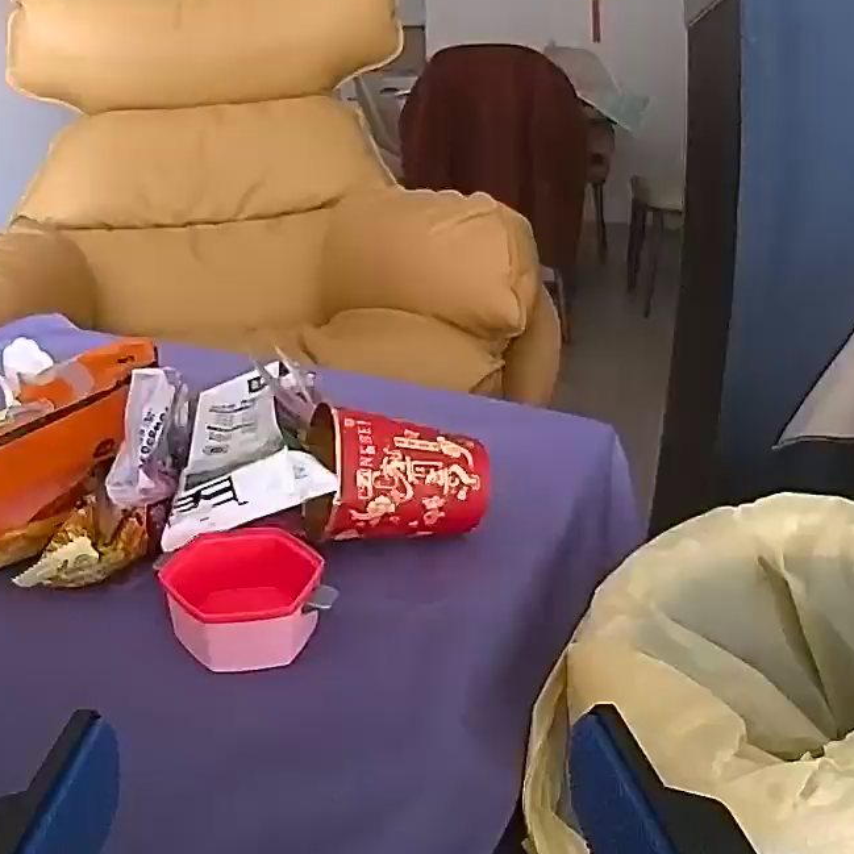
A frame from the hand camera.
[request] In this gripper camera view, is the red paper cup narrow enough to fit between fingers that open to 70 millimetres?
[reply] Yes.
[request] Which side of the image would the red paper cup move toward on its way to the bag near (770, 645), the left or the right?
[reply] Right.
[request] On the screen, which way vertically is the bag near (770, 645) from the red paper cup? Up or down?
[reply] Down.
